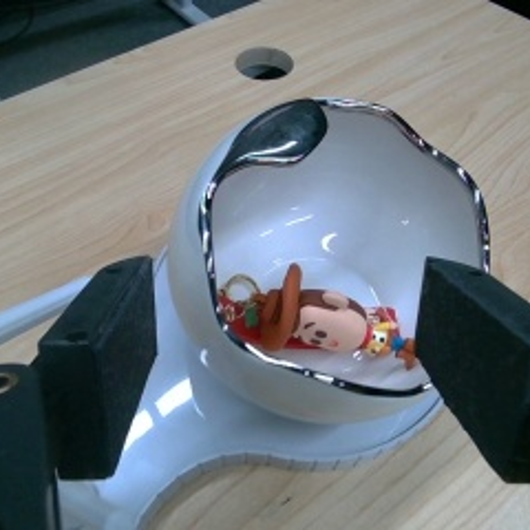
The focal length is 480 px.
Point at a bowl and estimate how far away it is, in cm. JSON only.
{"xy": [327, 199], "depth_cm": 24.0}
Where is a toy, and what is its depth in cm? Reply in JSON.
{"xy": [288, 319], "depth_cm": 19.4}
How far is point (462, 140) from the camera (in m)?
0.350
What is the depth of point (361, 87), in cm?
38.5
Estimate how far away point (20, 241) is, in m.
0.292
